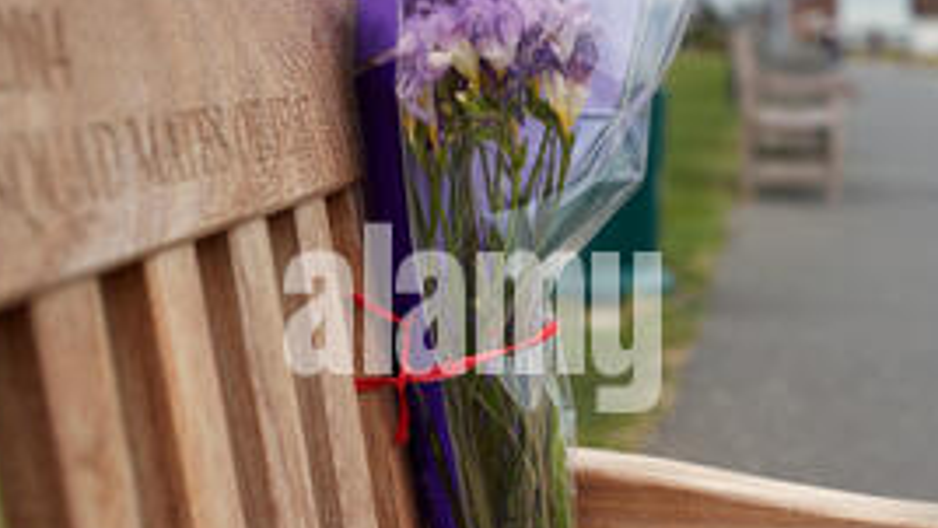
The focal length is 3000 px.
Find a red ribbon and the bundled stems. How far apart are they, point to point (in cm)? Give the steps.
Red ribbon: at (439, 368), depth ~ 142.0 cm
Bundled stems: at (516, 498), depth ~ 145.2 cm
Difference across the image ~ 7.3 cm
Depth difference = 145.2 - 142.0 = 3.2 cm
Straight-line distance = sqrt(difference across the image**2 + depth difference**2) = sqrt(7.3**2 + 3.2**2) = 8.0 cm
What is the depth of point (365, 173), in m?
1.44
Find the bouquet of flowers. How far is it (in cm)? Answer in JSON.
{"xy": [495, 218], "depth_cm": 140.1}
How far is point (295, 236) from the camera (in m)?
1.33
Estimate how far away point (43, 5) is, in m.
1.06
